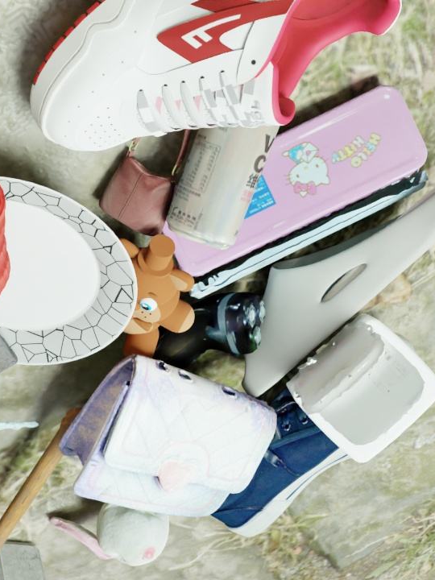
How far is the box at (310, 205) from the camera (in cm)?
60.9
